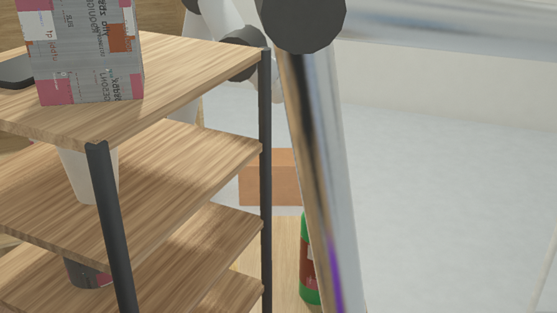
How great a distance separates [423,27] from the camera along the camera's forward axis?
508 mm

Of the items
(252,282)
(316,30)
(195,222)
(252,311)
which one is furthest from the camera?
(252,311)

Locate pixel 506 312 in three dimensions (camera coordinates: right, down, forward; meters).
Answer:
(0.885, 0.607, 1.899)

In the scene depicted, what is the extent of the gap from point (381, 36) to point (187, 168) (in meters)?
0.288

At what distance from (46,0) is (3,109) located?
0.113m

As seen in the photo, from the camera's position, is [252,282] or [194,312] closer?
[194,312]

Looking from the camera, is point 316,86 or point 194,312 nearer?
point 316,86

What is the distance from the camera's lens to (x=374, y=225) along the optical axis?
238.8cm

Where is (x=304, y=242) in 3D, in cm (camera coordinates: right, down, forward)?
(4.8, 16.1, 91.6)

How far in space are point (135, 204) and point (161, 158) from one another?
108 mm

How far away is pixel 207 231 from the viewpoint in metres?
0.727

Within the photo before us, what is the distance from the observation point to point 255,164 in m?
2.413

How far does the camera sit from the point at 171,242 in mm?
704

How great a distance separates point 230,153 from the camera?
662 millimetres

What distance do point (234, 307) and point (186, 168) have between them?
272mm

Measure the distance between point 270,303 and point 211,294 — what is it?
107 mm

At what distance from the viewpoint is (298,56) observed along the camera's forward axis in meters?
0.508

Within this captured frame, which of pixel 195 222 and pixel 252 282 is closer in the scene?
pixel 195 222

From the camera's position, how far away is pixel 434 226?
238.1 centimetres

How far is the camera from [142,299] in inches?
23.92

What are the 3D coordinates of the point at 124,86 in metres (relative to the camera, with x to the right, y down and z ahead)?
(-0.148, -0.068, 0.468)

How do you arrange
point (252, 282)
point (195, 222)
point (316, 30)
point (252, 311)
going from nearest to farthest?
point (316, 30), point (195, 222), point (252, 282), point (252, 311)

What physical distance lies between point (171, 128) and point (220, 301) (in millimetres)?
287
